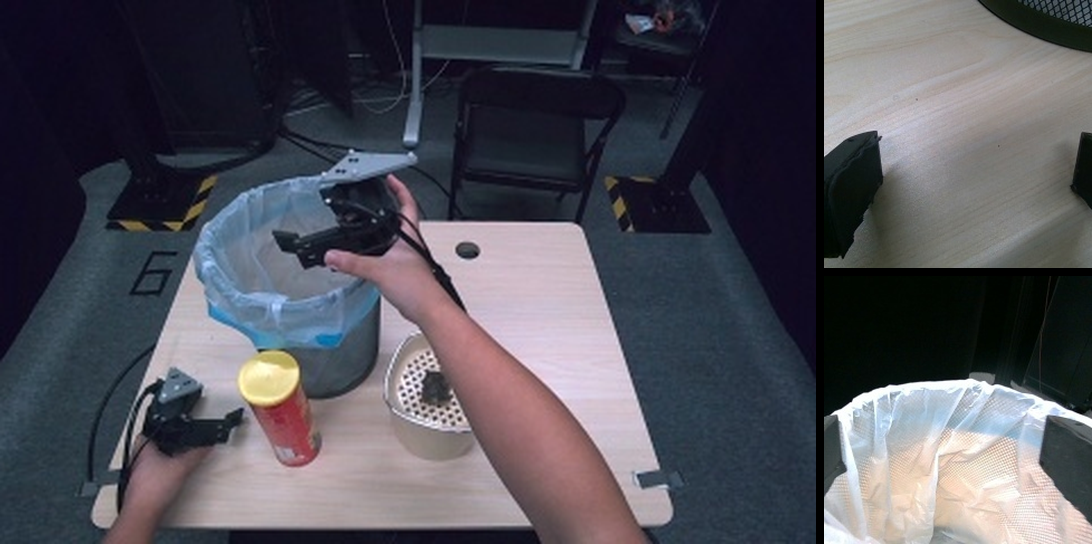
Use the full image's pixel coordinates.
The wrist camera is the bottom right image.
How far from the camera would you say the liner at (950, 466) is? About 29.9 cm.
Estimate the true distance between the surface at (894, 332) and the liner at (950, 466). About 94.4 cm.
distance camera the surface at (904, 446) About 26.4 cm.
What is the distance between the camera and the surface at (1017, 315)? About 141.9 cm.
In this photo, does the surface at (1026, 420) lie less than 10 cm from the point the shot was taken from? No.
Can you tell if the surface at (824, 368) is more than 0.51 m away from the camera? Yes.
